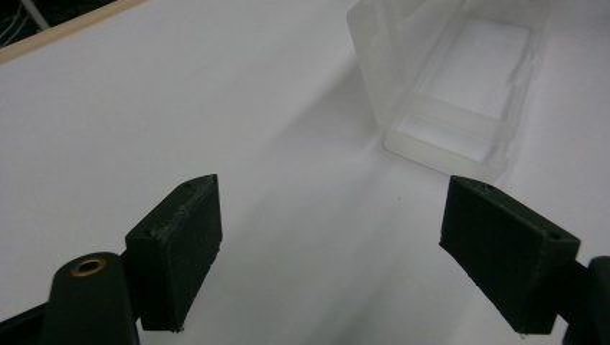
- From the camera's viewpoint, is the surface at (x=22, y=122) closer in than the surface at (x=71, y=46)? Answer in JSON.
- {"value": true}
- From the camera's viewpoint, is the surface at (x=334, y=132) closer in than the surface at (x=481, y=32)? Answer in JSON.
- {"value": true}
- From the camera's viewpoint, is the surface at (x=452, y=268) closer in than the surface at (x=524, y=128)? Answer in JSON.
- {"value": true}
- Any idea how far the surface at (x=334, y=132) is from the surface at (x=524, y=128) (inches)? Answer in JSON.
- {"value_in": 5.4}
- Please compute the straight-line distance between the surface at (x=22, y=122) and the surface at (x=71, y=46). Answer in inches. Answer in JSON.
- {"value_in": 4.1}
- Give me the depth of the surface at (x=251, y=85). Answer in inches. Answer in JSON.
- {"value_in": 10.2}
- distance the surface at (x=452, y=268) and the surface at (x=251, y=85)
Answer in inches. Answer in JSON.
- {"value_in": 7.8}
